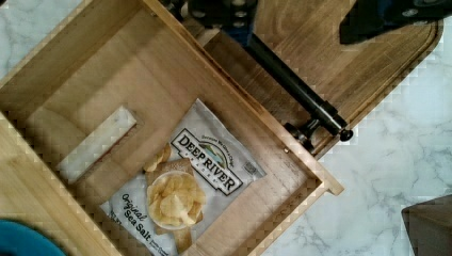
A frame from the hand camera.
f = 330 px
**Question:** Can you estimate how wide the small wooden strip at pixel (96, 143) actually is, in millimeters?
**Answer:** 31

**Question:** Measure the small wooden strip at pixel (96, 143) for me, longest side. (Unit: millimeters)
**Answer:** 116

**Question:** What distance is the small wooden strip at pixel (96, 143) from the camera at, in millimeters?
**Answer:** 421

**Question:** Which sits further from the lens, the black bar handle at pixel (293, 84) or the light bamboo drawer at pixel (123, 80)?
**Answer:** light bamboo drawer

